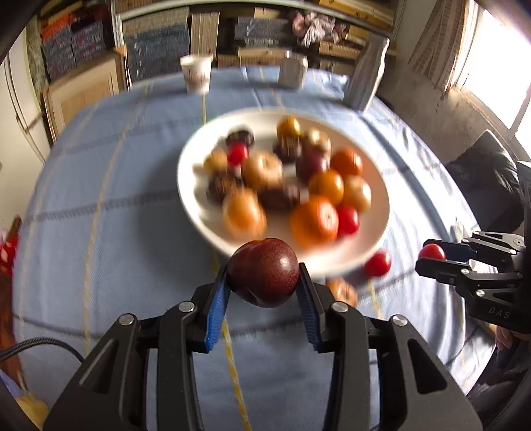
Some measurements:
If the plate near (347, 253) were picked up and set down at the dark maroon fruit near (262, 270), which way would it have moved across the image: left or right? Format: JSON
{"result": "left"}
Hey, can you tell me if the dark maroon fruit near (262, 270) is narrower than 0.69 inches? Format: JSON
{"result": false}
Which way, closer to the camera or farther from it, must the dark maroon fruit near (262, 270) be carried to arrive at the plate near (347, 253)? Format: JSON
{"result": "farther"}
